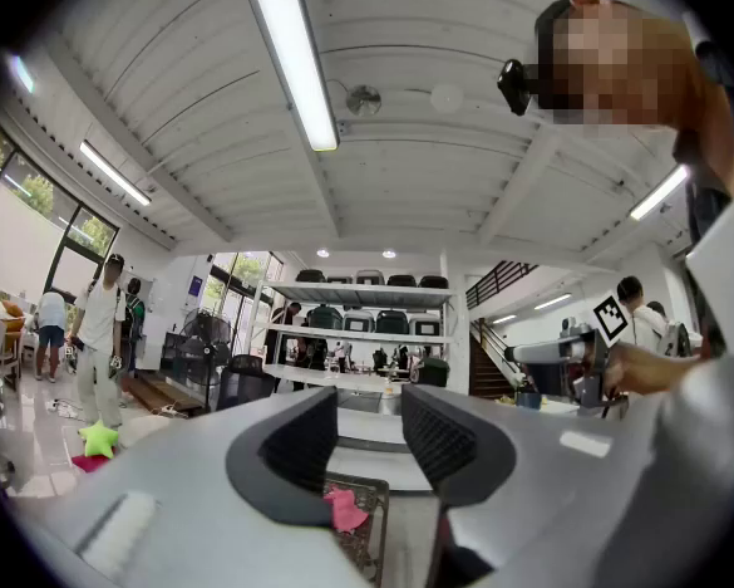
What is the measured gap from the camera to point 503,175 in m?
1.382

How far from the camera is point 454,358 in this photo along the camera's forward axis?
1.672 meters

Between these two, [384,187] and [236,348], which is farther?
[236,348]

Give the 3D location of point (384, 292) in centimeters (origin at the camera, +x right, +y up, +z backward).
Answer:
(15.9, 1.7, -168.9)

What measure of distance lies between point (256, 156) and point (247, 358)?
1880 millimetres

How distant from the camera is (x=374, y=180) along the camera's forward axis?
1.723 meters

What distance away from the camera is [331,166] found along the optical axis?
1585 millimetres

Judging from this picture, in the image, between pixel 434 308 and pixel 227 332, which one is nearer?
pixel 434 308

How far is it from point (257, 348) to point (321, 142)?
6398 millimetres

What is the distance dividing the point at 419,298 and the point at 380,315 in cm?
42.1

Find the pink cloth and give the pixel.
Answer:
(345, 508)

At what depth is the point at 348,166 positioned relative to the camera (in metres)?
1.577

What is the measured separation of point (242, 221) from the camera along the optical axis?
2433 millimetres

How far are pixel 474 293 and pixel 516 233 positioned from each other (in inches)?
185.80

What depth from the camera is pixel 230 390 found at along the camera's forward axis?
127.7cm

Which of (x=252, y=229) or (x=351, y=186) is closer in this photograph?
(x=351, y=186)

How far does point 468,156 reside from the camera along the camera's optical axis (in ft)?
4.273

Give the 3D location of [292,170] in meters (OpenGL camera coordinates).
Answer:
(-0.745, 1.240, -1.626)
